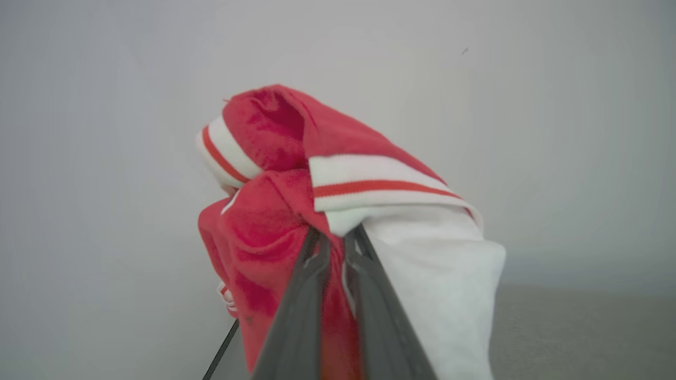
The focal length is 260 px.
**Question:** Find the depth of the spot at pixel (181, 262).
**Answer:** 0.608 m

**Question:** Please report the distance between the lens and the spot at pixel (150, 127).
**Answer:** 0.512 m

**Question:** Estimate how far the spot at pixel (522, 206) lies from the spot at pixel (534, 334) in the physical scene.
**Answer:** 0.190 m

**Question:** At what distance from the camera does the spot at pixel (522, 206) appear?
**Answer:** 0.417 m

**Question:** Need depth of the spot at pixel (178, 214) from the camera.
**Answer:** 0.584 m

